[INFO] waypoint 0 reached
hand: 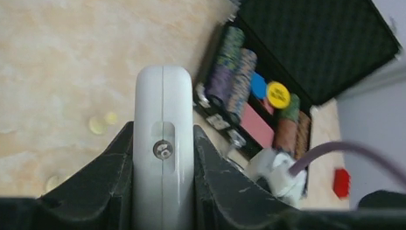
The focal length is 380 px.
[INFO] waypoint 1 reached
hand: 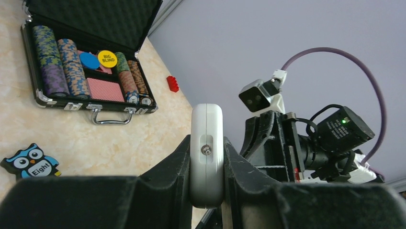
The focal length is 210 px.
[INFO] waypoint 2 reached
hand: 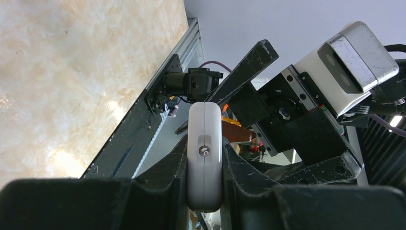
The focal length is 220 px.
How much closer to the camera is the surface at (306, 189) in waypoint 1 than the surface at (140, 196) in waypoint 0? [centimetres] 6.9 cm
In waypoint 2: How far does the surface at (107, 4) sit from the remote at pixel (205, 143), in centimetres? around 37.0 cm
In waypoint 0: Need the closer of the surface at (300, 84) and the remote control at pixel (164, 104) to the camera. the remote control at pixel (164, 104)
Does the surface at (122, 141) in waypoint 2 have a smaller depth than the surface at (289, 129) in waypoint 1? no
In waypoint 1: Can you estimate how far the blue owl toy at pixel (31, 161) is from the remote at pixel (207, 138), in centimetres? around 36.0 cm
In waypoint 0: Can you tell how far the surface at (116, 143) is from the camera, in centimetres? around 12.2 cm
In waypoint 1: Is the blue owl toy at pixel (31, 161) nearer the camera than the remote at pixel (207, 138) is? no
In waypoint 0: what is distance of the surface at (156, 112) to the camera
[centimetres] around 10.7 cm
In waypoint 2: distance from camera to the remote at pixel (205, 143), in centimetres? around 10.5 cm
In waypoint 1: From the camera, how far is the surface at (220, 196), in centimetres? around 10.0 cm
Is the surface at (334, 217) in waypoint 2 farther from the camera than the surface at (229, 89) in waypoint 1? no
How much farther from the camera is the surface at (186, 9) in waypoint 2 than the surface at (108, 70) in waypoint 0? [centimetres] 24.0 cm
